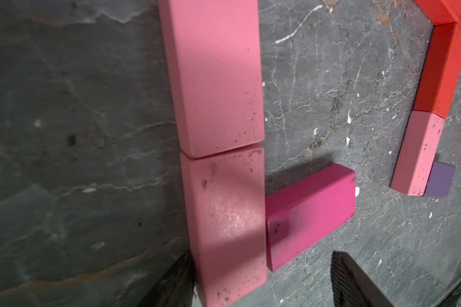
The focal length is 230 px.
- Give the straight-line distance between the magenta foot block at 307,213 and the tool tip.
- ~32 millimeters
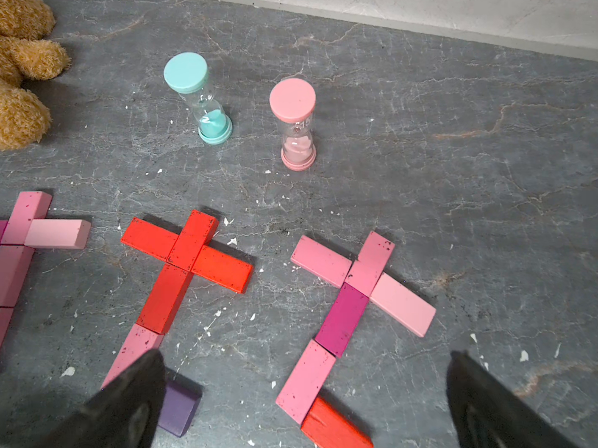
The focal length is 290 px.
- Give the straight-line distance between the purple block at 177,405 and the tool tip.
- ~237 millimeters
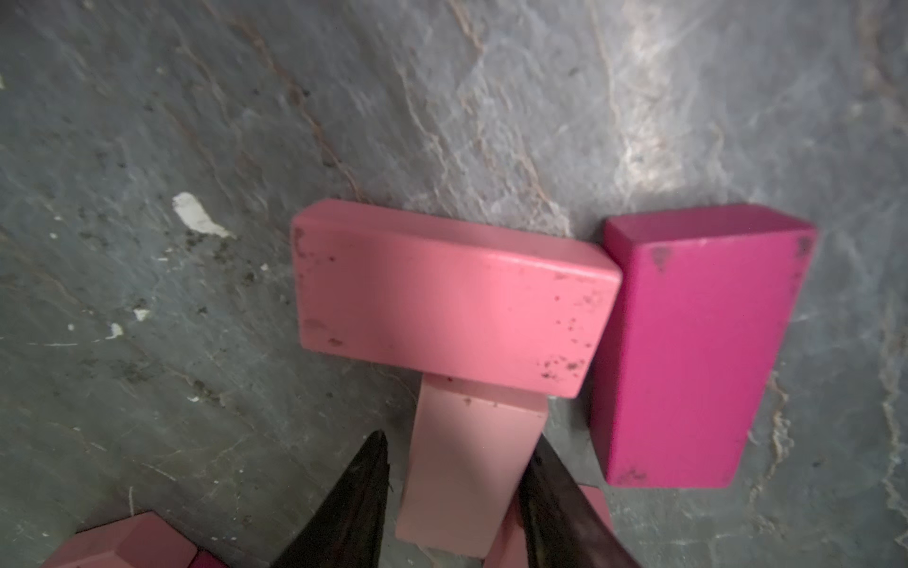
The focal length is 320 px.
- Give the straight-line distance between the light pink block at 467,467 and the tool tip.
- ~20 millimeters
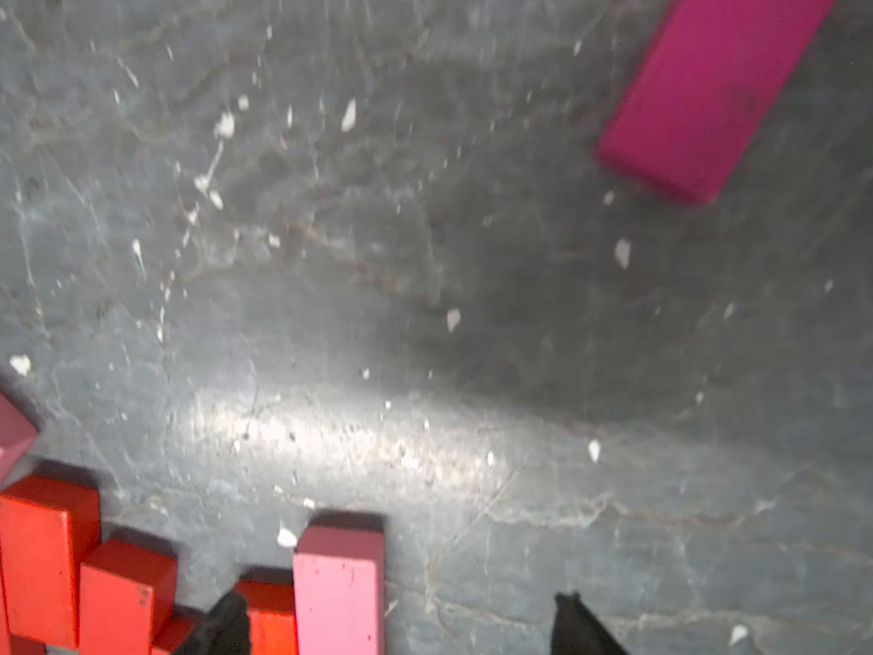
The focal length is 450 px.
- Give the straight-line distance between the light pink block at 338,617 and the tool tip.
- ~71 millimeters
